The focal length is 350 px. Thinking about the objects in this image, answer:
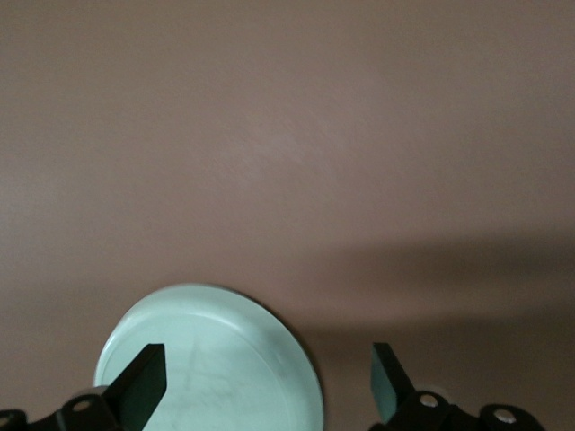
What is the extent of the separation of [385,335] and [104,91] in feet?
0.910

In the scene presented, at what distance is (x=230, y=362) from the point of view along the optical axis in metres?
0.245

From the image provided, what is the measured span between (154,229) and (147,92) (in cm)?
10.4

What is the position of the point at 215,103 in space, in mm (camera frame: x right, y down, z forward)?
(-54, -83, 250)

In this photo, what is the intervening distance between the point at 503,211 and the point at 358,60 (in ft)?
0.437

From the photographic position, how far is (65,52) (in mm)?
271

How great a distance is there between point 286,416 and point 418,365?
0.097 metres

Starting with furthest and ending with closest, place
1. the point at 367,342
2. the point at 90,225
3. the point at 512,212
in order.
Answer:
the point at 90,225, the point at 367,342, the point at 512,212

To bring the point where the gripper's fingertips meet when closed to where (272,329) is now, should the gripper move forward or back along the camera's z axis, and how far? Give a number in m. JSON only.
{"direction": "forward", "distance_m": 0.084}

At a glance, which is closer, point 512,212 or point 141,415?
point 141,415

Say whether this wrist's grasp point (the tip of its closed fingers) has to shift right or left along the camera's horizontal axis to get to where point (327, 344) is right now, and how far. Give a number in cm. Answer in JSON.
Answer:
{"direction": "right", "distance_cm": 3.7}

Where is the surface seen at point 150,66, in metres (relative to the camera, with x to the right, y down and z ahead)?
(-0.104, -0.113, 0.257)

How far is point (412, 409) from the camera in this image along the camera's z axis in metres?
0.100

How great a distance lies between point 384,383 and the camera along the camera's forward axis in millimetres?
126

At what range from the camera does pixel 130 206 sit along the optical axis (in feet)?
0.894

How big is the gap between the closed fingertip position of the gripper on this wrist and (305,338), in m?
0.095

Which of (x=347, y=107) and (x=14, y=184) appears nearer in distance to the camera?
(x=347, y=107)

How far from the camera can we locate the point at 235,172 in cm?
25.2

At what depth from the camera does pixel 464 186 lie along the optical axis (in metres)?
0.220

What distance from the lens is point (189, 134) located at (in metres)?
0.255

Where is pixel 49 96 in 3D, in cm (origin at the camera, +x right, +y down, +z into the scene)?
(-19.4, -9.9, 27.9)

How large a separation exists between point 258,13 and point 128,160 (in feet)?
0.474

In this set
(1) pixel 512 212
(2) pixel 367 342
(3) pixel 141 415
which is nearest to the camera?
(3) pixel 141 415

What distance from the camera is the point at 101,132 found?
10.70 inches

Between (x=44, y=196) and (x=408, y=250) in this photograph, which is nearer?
(x=408, y=250)

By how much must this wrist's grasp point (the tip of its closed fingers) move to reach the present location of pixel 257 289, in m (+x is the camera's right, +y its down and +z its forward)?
(-0.014, -0.010, 0.093)

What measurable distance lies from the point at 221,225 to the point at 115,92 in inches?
5.21
